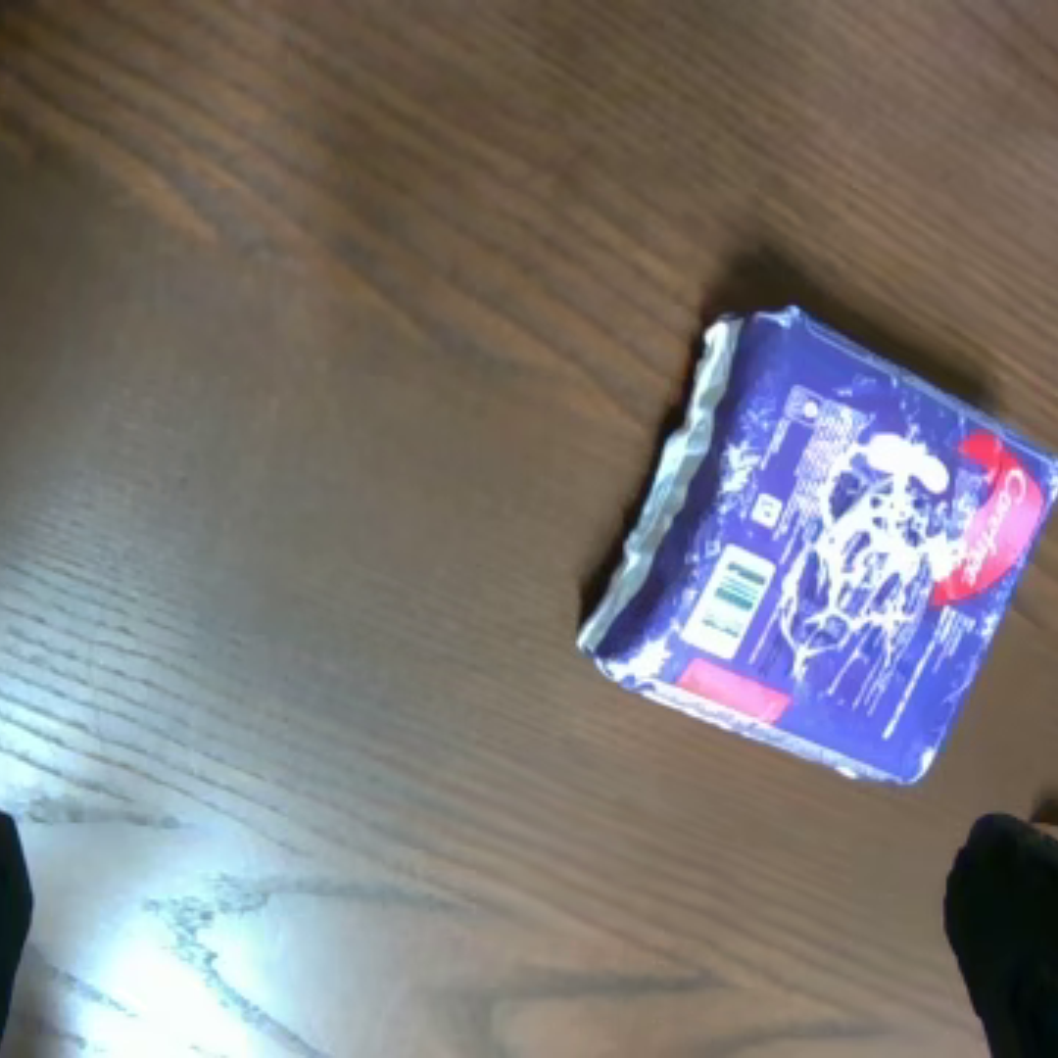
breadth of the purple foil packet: 0.124 m
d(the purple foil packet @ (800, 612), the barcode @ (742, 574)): 0.025 m
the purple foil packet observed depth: 0.302 m
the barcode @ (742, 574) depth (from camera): 0.296 m
